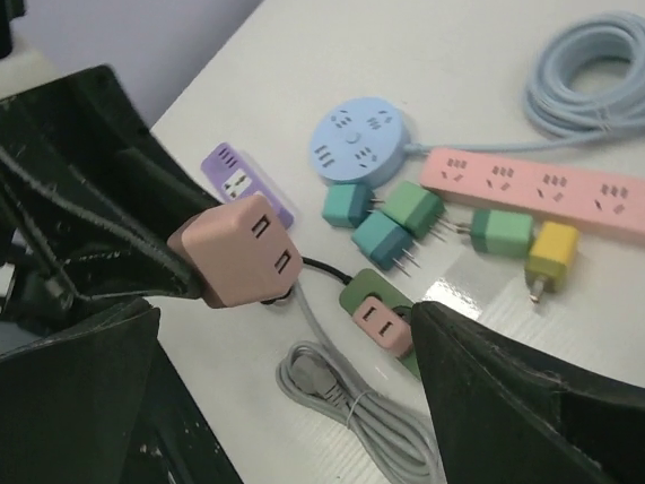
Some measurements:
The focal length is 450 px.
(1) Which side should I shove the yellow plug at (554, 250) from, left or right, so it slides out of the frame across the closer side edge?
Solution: Left.
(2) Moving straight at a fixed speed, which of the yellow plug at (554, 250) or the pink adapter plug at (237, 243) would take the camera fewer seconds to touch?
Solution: The pink adapter plug.
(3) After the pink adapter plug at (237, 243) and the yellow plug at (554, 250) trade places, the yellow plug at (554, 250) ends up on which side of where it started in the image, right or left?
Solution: Left.
